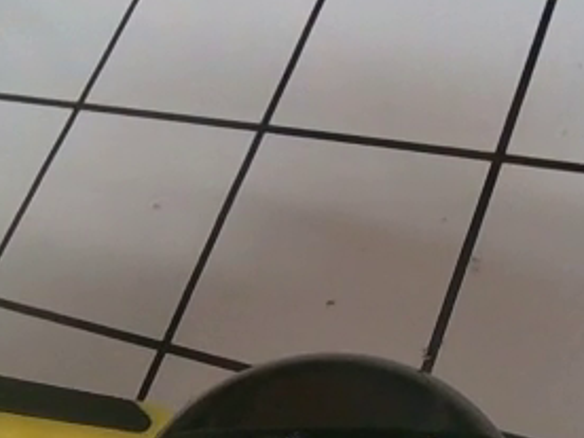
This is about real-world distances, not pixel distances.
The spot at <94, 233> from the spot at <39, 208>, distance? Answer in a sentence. The vector from the spot at <94, 233> to the spot at <39, 208> has a length of 0.036 meters.
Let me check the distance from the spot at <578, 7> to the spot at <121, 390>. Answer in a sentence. A straight line from the spot at <578, 7> to the spot at <121, 390> would be 0.226 meters long.
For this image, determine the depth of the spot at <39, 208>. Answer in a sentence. The camera's distance to the spot at <39, 208> comes out to 0.373 meters.
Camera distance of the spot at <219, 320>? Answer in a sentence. Relative to the camera, the spot at <219, 320> sits at a depth of 0.309 meters.
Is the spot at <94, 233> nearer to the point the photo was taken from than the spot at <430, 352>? No.
